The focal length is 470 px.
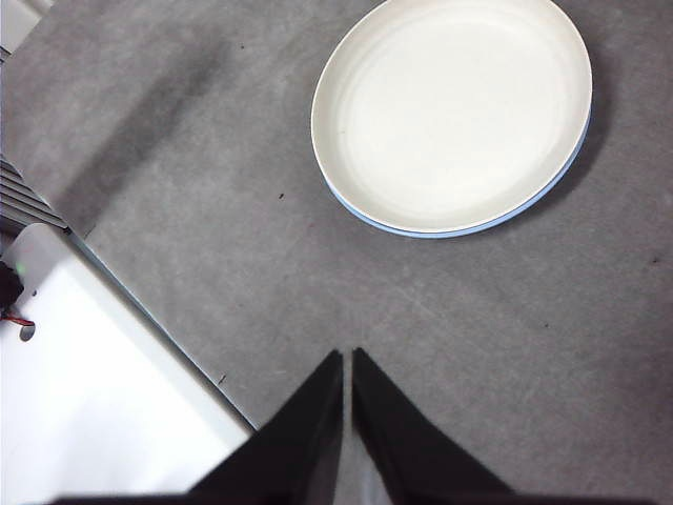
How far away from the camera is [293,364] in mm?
358

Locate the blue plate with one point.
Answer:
[462,227]

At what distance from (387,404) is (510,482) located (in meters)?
0.242

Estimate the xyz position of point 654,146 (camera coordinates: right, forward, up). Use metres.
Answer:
(0.206, 0.316, 0.069)

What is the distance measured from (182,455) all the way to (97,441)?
0.085 metres

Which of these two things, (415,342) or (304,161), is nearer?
(415,342)

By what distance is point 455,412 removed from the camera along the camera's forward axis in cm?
30.8

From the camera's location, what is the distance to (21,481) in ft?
1.330

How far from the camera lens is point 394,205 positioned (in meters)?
0.356

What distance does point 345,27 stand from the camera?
444 mm

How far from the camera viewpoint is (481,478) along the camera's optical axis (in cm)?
6.9

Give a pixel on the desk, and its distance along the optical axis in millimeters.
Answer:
(210, 190), 438 millimeters

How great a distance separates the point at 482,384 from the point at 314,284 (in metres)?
0.143

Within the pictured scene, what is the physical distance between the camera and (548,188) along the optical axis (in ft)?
1.005

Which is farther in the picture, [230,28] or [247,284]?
[230,28]

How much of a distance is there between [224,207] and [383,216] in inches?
6.20

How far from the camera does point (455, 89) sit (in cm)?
37.4

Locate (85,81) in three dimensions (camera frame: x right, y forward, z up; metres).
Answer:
(-0.300, 0.552, 0.197)

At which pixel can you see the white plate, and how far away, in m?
(453, 110), 0.369 m

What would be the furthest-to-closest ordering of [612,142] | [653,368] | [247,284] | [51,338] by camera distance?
[51,338] > [247,284] > [612,142] > [653,368]
